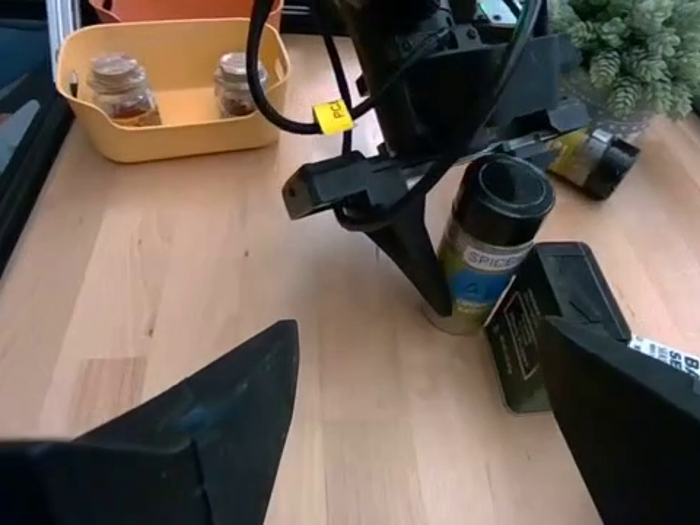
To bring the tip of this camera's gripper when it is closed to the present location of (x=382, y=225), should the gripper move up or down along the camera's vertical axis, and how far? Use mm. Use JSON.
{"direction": "up", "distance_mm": 37}

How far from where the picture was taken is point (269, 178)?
0.362 metres

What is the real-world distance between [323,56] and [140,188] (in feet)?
0.797

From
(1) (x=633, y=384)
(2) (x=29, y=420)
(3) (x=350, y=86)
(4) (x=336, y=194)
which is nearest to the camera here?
(1) (x=633, y=384)

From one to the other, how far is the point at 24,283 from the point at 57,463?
30.5 cm

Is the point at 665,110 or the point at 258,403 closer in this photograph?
the point at 258,403

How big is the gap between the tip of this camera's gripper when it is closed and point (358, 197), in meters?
0.134

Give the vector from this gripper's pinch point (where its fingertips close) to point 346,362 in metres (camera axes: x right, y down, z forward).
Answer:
(-0.016, 0.039, 0.163)

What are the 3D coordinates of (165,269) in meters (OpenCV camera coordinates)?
(-0.116, 0.004, 0.304)

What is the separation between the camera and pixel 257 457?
0.081 m

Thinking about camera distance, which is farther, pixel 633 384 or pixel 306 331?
pixel 306 331

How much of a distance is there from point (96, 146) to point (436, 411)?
0.297 meters

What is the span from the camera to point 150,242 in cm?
31.5

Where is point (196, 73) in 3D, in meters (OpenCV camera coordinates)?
(-0.131, -0.161, 0.406)

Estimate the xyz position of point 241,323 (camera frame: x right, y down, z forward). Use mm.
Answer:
(-64, 36, 283)

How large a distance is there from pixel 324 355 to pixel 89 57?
286mm

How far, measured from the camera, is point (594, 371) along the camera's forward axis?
0.263ft

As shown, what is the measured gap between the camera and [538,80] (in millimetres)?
204

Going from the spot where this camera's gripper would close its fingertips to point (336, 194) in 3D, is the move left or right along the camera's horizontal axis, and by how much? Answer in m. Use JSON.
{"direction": "left", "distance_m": 0.021}

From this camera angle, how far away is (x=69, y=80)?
334 millimetres

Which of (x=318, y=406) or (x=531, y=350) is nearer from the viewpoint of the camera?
(x=531, y=350)

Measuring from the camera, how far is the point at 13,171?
0.344m

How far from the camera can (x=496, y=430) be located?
252mm

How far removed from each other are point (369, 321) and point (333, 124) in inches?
4.82

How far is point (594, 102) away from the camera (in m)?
0.362

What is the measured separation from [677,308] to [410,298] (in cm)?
18.6

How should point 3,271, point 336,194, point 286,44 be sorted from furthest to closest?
point 286,44
point 3,271
point 336,194
